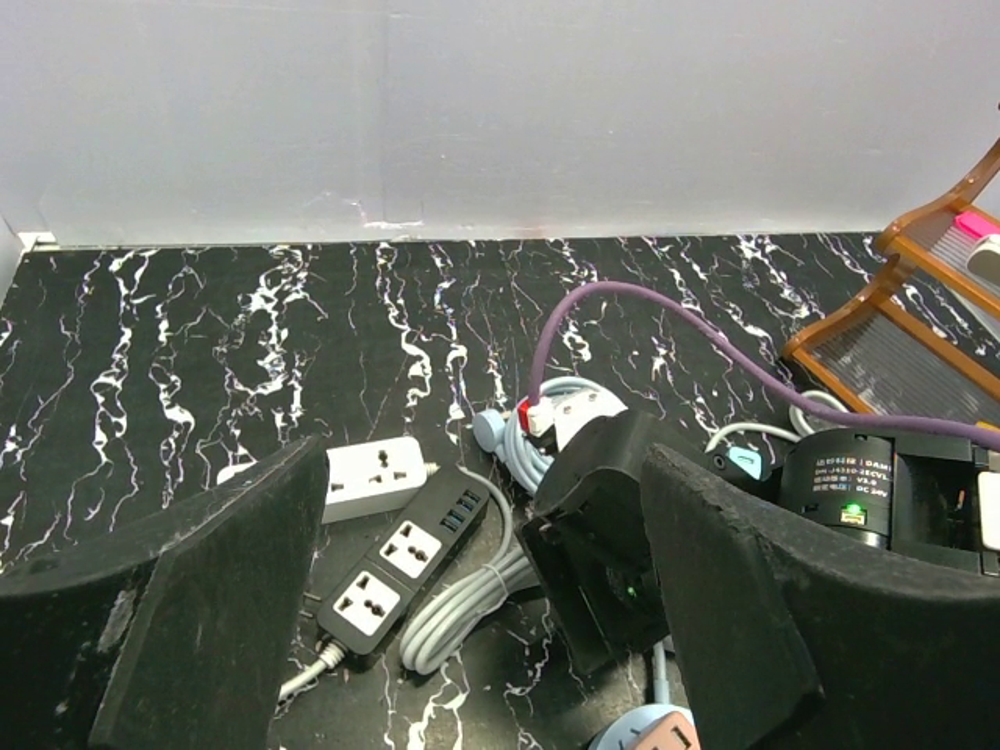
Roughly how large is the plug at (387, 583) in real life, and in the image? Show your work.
Physical size ~ 15.4 cm
Edges: (338, 641), (476, 481)
Apparent size = sqrt((476 - 338)**2 + (641 - 481)**2) = 211 px
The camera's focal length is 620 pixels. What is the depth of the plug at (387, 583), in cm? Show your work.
Depth = focal length * physical size / apparent size = 620 * 15.4 / 211 = 45.3 cm
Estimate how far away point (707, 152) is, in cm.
73.9
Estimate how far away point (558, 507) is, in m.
0.270
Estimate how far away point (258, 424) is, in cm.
53.8
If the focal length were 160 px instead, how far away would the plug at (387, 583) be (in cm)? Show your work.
Depth = focal length * physical size / apparent size = 160 * 15.4 / 211 = 11.7 cm
